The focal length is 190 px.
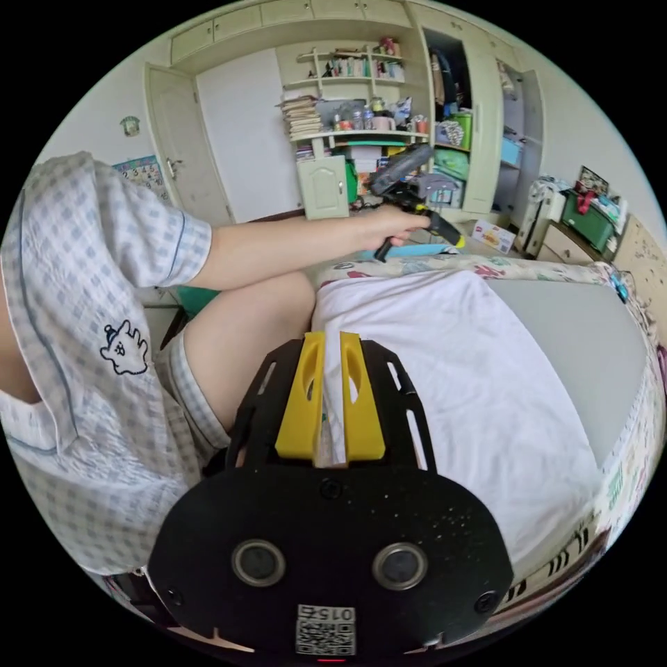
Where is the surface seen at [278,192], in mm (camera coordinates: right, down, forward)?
(-721, -1892, 2080)

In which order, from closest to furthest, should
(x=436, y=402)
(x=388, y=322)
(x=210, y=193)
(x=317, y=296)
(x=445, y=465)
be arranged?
1. (x=445, y=465)
2. (x=436, y=402)
3. (x=388, y=322)
4. (x=317, y=296)
5. (x=210, y=193)

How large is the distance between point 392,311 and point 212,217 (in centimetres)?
264.3

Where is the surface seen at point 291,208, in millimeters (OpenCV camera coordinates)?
(-583, -1749, 2294)

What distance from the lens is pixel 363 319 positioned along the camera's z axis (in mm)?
316

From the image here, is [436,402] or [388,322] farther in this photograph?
[388,322]

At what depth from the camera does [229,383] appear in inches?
13.18

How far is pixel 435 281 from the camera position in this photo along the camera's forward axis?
0.355 metres

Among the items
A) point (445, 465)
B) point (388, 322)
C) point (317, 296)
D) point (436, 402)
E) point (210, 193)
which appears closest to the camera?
point (445, 465)

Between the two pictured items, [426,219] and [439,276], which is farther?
[439,276]

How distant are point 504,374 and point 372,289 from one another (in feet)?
0.881

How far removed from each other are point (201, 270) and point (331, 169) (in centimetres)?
192.0

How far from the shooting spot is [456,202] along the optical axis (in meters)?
1.707

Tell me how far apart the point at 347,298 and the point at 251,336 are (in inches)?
7.29

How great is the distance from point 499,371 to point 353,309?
25.5cm

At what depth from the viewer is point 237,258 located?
248mm

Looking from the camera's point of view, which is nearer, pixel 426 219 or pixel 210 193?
pixel 426 219

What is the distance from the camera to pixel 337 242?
286mm

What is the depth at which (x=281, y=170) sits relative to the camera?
6.060 feet

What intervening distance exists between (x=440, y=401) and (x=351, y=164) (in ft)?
7.744

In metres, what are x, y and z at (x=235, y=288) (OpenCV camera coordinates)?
(-0.167, -0.082, 0.299)

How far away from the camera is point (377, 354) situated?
0.099 meters

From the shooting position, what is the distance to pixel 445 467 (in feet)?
0.551
